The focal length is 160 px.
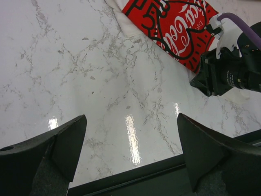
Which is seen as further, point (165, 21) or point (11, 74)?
point (165, 21)

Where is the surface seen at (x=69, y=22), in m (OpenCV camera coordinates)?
(-0.142, -0.170, 0.353)

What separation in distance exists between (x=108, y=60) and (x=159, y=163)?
0.893 ft

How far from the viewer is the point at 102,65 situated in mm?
365

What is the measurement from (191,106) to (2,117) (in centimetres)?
42.2

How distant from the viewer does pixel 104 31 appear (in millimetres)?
376

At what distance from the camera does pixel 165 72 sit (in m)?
0.414

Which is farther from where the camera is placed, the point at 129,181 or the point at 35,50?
the point at 129,181

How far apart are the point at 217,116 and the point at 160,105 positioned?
18.4cm

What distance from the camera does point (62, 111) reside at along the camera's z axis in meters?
0.327

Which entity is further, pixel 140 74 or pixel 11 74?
pixel 140 74

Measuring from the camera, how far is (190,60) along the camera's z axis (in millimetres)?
424

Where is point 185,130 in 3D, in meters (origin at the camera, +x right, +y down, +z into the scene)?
(0.042, 0.026, 0.128)

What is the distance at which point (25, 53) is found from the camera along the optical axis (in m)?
0.319

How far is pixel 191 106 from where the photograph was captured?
427mm

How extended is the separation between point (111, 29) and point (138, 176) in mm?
350

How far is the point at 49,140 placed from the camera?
0.283 feet
